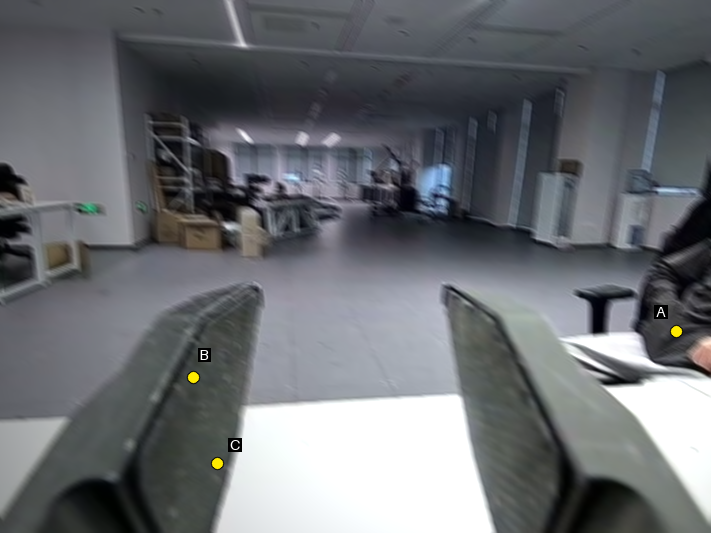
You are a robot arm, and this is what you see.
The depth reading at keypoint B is 7 cm.
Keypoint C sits 8 cm from the camera.
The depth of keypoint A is 121 cm.
